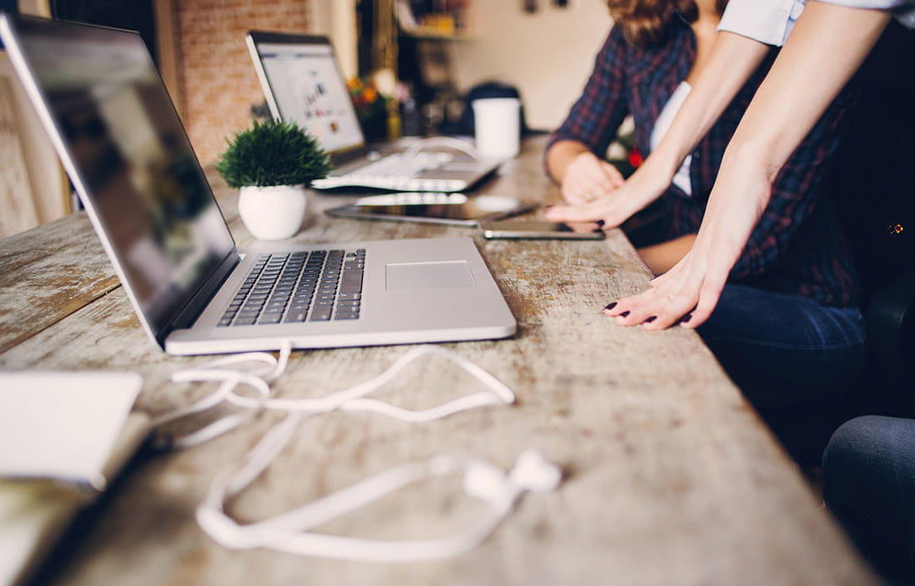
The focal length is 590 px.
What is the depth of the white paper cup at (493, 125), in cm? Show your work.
Edge pixels: (496, 98), (496, 159)
True size ≈ 18.5 cm
Apparent size = 159 - 98 = 61 px
Distance from the camera = focal length × true size / apparent size = 590 × 18.5 / 61 = 178.9 cm
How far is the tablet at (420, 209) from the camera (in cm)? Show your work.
Edge pixels: (342, 205), (527, 213)
True size ≈ 34.2 cm
Apparent size = √((527 - 342)² + (213 - 205)²) = 185 px
Distance from the camera = focal length × true size / apparent size = 590 × 34.2 / 185 = 109.1 cm
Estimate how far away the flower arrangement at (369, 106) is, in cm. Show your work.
Edge pixels: (359, 77), (381, 141)
True size ≈ 23.0 cm
Apparent size = √((381 - 359)² + (141 - 77)²) = 68 px
Distance from the camera = focal length × true size / apparent size = 590 × 23.0 / 68 = 199.6 cm
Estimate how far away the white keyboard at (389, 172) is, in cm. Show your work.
Edge pixels: (311, 183), (467, 183)
True size ≈ 32.3 cm
Apparent size = 467 - 311 = 156 px
Distance from the camera = focal length × true size / apparent size = 590 × 32.3 / 156 = 122.2 cm
